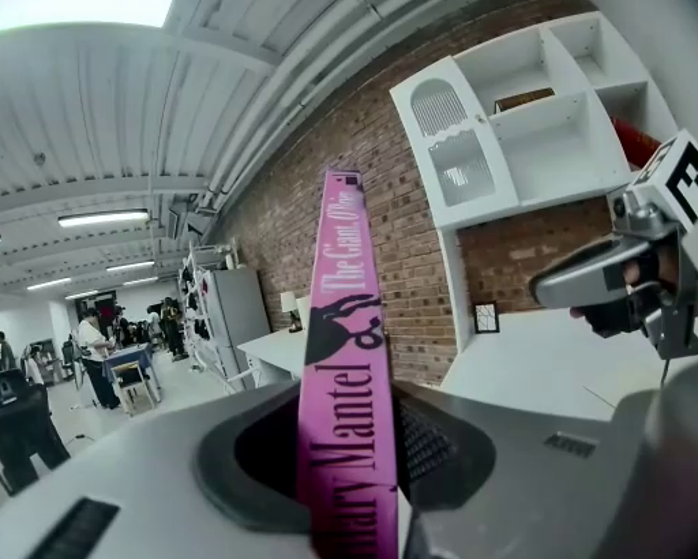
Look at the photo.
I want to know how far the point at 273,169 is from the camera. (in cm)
Somewhere near 187.2 cm.
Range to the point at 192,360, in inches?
The depth is 129.1 in.
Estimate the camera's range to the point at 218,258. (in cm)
It's about 225.8 cm away.
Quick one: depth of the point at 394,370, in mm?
1346 mm.
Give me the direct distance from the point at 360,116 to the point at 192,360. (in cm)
My estimate is 464.0 cm.
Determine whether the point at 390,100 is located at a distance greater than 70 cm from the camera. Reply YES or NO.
YES
